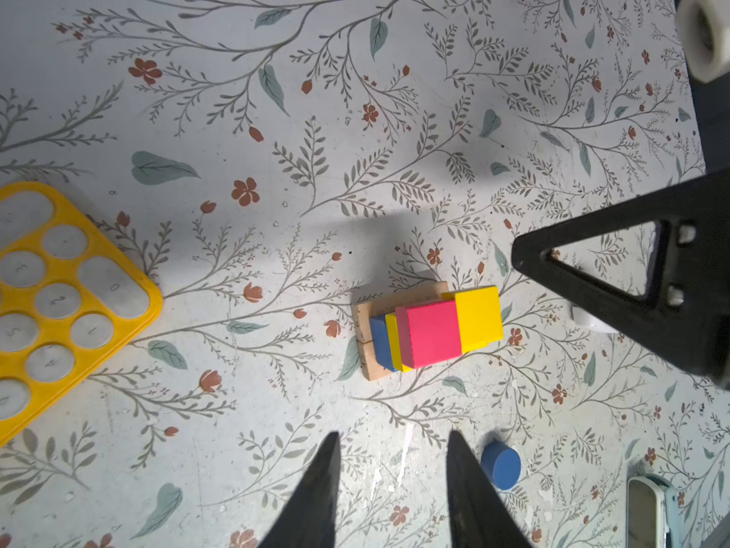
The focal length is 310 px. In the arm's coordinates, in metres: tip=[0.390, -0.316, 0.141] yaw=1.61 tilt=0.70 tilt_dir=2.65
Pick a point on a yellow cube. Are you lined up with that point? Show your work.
Yellow cube: pixel (479, 309)
Going straight down, the gripper lands at: (317, 377)
Error right in the image ≈ 0.076 m
Error up in the image ≈ 0.041 m
Image right, in the arm's axes = (cos(yaw), sin(yaw)) = (cos(1.61), sin(1.61)) = (-0.039, 0.999)
Image up, in the arm's axes = (-sin(yaw), cos(yaw)) = (-0.999, -0.039)
Move = error right × image right + error up × image up = 0.076 × (-0.039, 0.999) + 0.041 × (-0.999, -0.039) = (-0.044, 0.074) m
New position = tip + move = (0.390, -0.316) + (-0.044, 0.074) = (0.346, -0.242) m
Distance to move = √((-0.044)² + 0.074²) = 0.086 m
Lined up (within 0.02 m)? 0.086 ≥ 0.02, so no
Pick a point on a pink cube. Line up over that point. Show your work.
Pink cube: pixel (427, 322)
Going straight down, the gripper lands at: (317, 377)
Error right in the image ≈ 0.042 m
Error up in the image ≈ 0.034 m
Image right, in the arm's axes = (cos(yaw), sin(yaw)) = (cos(1.61), sin(1.61)) = (-0.039, 0.999)
Image up, in the arm's axes = (-sin(yaw), cos(yaw)) = (-0.999, -0.039)
Move = error right × image right + error up × image up = 0.042 × (-0.039, 0.999) + 0.034 × (-0.999, -0.039) = (-0.036, 0.041) m
New position = tip + move = (0.390, -0.316) + (-0.036, 0.041) = (0.354, -0.275) m
Distance to move = √((-0.036)² + 0.041²) = 0.055 m
Lined up to begin with (within 0.02 m)? 0.055 ≥ 0.02, so no
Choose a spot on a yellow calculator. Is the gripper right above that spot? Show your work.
Yellow calculator: pixel (53, 297)
Going straight down, the gripper lands at: (317, 377)
Error right in the image ≈ -0.129 m
Error up in the image ≈ 0.047 m
Image right, in the arm's axes = (cos(yaw), sin(yaw)) = (cos(1.61), sin(1.61)) = (-0.039, 0.999)
Image up, in the arm's axes = (-sin(yaw), cos(yaw)) = (-0.999, -0.039)
Move = error right × image right + error up × image up = -0.129 × (-0.039, 0.999) + 0.047 × (-0.999, -0.039) = (-0.042, -0.131) m
New position = tip + move = (0.390, -0.316) + (-0.042, -0.131) = (0.348, -0.447) m
Distance to move = √((-0.042)² + (-0.131)²) = 0.138 m
Lined up (within 0.02 m)? 0.138 ≥ 0.02, so no
